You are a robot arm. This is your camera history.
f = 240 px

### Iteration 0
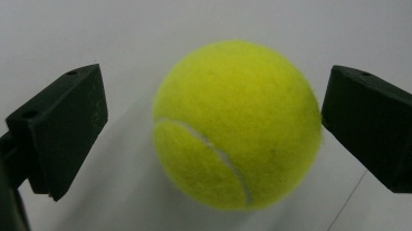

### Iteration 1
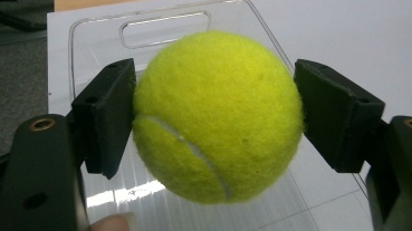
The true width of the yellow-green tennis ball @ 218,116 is 7cm.
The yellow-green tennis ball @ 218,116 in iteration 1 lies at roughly 8cm from the camera.
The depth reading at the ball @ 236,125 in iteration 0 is 7cm.
